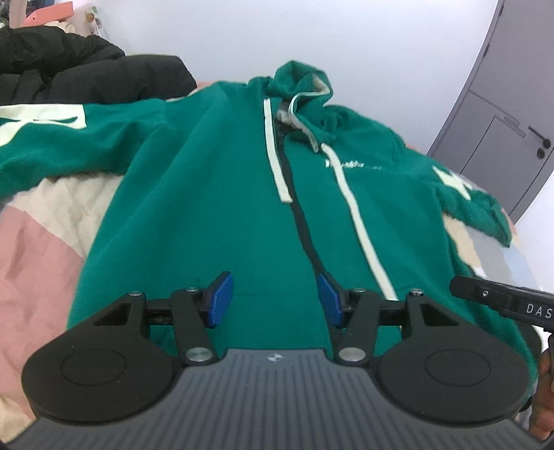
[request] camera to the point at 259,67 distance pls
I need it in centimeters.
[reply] 140.2 cm, roughly.
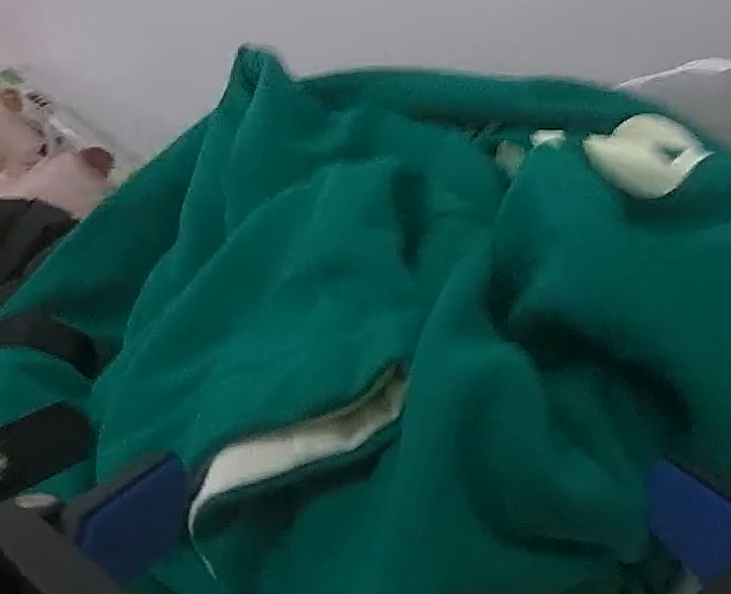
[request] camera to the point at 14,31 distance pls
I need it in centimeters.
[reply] 179.3 cm, roughly.
